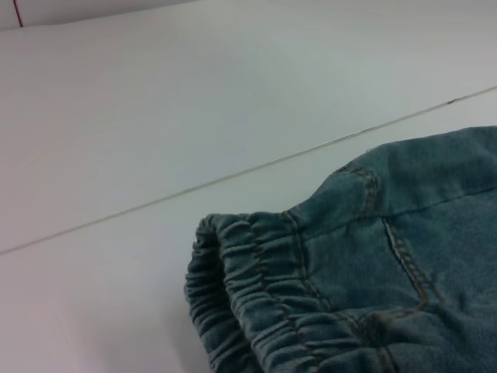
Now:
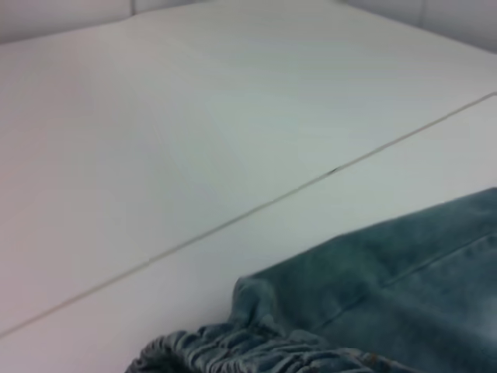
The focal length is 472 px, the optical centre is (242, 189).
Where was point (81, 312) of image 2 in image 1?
[190, 203]
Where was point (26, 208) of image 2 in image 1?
[136, 126]
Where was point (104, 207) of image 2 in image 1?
[208, 128]
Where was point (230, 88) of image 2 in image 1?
[328, 41]
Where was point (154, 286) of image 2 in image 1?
[259, 187]
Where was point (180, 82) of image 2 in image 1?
[277, 37]
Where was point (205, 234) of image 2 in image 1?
[308, 150]
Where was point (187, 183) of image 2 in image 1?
[288, 111]
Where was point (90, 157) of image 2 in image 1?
[193, 91]
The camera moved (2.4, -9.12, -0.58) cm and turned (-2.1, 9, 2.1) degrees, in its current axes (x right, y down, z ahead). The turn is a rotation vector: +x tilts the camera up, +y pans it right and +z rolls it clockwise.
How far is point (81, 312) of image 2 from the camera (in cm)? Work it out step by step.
Match in image 1: (190, 203)
Lens distortion: small
Without the rotation = (190, 203) rotated by (2.1, -9, -2.1) degrees = (113, 189)
Shift in y = 189 - 312 = -123 px
Pixels from centre = 189 - 189 = 0 px
Depth = (focal length · move down - pixels from centre · move ahead) / shift = (472 · (-9.12) - 0 · (-0.58)) / (-123) = (-4304.64 - 0) / (-123) = -4304.64 / (-123) = 35.0 cm
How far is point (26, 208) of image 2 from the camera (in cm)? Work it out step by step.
Match in image 1: (136, 126)
Lens distortion: small
Without the rotation = (136, 126) rotated by (2.1, -9, -2.1) degrees = (51, 110)
Shift in y = 110 - 208 = -98 px
Pixels from centre = 110 - 189 = -79 px
Depth = (focal length · move down - pixels from centre · move ahead) / shift = (472 · (-9.12) - (-79) · (-0.58)) / (-98) = (-4304.64 - 45.82) / (-98) = -4350.46 / (-98) = 44.4 cm
